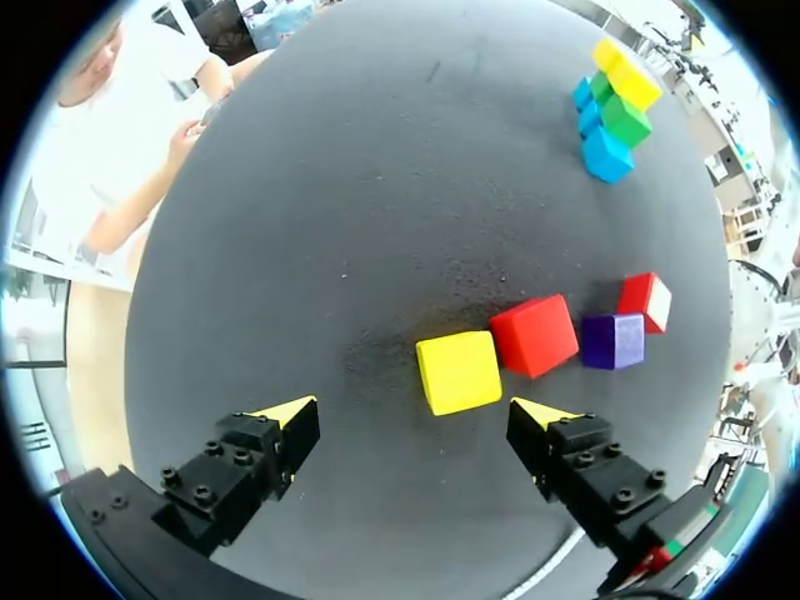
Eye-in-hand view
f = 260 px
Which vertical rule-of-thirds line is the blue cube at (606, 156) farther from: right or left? left
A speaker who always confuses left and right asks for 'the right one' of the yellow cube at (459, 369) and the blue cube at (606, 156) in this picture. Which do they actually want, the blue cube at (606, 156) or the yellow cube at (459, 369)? the yellow cube
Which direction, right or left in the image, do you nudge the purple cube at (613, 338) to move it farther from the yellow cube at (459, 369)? right
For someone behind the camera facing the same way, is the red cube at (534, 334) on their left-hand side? no
